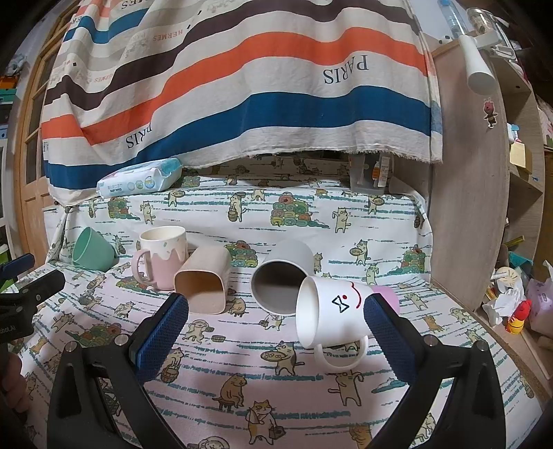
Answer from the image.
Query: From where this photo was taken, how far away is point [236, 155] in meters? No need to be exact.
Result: Approx. 0.39 m
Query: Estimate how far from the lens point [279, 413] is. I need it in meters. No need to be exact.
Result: Approx. 0.13 m
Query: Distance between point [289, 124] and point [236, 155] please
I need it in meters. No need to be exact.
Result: Approx. 0.12 m
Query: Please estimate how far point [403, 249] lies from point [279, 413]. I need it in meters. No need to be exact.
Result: Approx. 0.40 m
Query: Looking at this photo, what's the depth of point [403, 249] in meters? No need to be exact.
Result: Approx. 0.40 m
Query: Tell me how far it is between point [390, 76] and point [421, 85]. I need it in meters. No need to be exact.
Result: Approx. 0.08 m
